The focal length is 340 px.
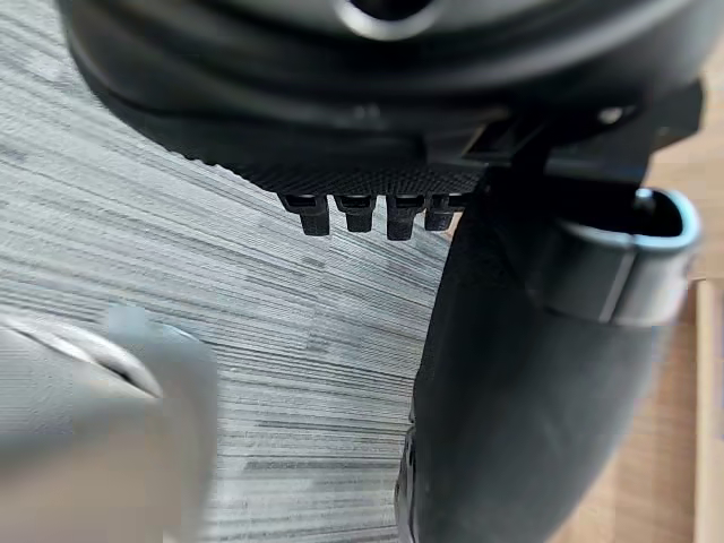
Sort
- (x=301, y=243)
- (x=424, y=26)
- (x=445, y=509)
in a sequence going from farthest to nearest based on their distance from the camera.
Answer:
(x=301, y=243) → (x=445, y=509) → (x=424, y=26)

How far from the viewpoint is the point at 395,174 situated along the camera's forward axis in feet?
0.21

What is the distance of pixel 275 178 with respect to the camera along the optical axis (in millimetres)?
74

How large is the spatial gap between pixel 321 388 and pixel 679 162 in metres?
0.72

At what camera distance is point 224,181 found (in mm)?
598

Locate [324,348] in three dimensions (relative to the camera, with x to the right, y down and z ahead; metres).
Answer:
(-0.112, 0.130, 0.715)

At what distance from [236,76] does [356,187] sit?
0.118 feet

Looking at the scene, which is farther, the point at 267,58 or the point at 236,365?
the point at 236,365

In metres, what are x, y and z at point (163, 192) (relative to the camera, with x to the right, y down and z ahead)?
(-0.340, -0.152, 0.538)

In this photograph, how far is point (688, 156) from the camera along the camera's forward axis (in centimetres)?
47.5

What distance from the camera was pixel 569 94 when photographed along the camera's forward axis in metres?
0.04

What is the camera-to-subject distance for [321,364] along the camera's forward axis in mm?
710

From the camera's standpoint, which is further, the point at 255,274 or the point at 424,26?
the point at 255,274

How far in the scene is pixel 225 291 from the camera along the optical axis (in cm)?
59.3

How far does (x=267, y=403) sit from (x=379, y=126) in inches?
26.28

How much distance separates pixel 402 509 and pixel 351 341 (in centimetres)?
68.8

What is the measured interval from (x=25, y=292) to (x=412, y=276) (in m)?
0.72

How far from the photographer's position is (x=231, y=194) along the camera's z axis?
60.6 centimetres

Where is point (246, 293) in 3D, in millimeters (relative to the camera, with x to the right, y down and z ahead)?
(-239, 10, 616)

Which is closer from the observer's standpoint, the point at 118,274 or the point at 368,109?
the point at 368,109

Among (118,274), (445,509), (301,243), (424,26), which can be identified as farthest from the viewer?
(301,243)

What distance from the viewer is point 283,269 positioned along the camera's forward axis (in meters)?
0.66

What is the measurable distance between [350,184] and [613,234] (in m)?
0.05
